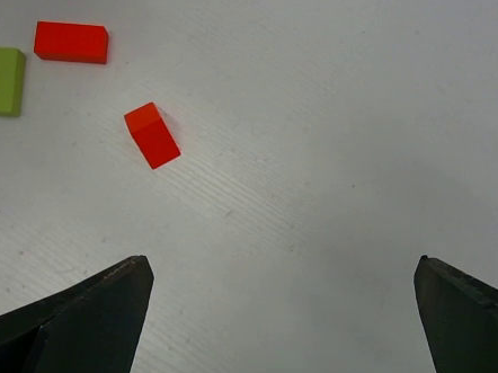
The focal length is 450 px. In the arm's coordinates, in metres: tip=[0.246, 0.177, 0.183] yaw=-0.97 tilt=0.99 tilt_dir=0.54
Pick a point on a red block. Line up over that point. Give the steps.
Red block: at (62, 42)
Spot straight below the gripper: (263, 266)
Gap right in the image ≈ -0.150 m
Gap up in the image ≈ 0.166 m
Image right, in the arm's axes = (cos(yaw), sin(yaw)) = (cos(-0.97), sin(-0.97)) = (0.565, -0.825)
Image up, in the arm's axes = (-sin(yaw), cos(yaw)) = (0.825, 0.565)
Move = gap right × image right + gap up × image up = -0.150 × (0.565, -0.825) + 0.166 × (0.825, 0.565) = (0.052, 0.218) m
Target = tip + move = (0.246, 0.177) + (0.052, 0.218) = (0.298, 0.395) m
Length of the move = √(0.052² + 0.218²) = 0.224 m
Lined up before the move (within 0.02 m)? 0.224 ≥ 0.02, so no
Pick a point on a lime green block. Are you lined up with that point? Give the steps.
Lime green block: at (2, 62)
Spot straight below the gripper: (263, 266)
Gap right in the image ≈ -0.192 m
Gap up in the image ≈ 0.150 m
Image right, in the arm's axes = (cos(yaw), sin(yaw)) = (cos(-0.97), sin(-0.97)) = (0.565, -0.825)
Image up, in the arm's axes = (-sin(yaw), cos(yaw)) = (0.825, 0.565)
Move = gap right × image right + gap up × image up = -0.192 × (0.565, -0.825) + 0.150 × (0.825, 0.565) = (0.015, 0.243) m
Target = tip + move = (0.246, 0.177) + (0.015, 0.243) = (0.261, 0.420) m
Length of the move = √(0.015² + 0.243²) = 0.243 m
Lined up (within 0.02 m)? 0.243 ≥ 0.02, so no
